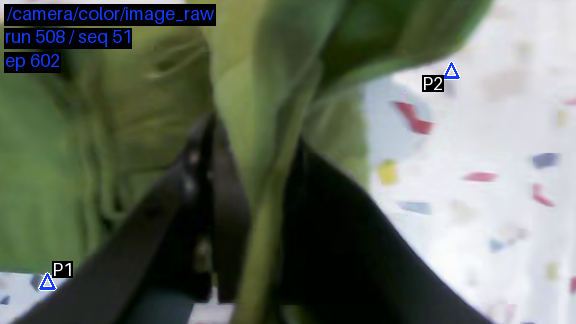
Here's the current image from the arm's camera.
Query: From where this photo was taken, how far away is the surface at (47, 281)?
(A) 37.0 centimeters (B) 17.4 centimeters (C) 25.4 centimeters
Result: C
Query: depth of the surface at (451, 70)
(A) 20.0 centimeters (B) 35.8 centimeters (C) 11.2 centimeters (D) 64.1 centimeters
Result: A
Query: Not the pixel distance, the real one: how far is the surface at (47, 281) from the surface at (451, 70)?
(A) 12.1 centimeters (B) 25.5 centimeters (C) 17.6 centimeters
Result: B
